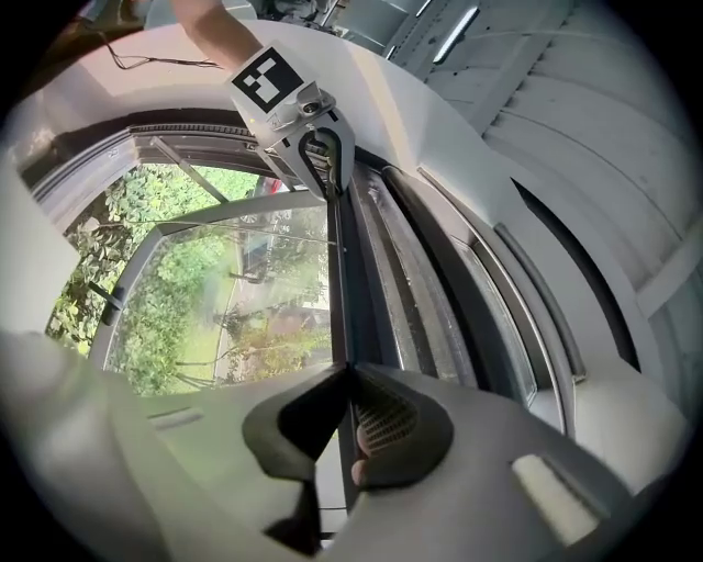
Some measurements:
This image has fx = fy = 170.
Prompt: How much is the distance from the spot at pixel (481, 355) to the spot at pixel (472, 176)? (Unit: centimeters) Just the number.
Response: 61.2

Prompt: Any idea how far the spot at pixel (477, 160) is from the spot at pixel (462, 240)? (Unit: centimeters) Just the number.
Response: 41.2

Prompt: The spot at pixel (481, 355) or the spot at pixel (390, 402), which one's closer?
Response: spot at pixel (390, 402)

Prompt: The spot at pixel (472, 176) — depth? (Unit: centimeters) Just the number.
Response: 45.0

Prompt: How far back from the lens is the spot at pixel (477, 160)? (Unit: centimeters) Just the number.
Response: 40.0

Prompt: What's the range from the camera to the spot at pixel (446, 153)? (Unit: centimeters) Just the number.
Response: 38.9

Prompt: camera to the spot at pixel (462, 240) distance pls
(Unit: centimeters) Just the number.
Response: 73.2

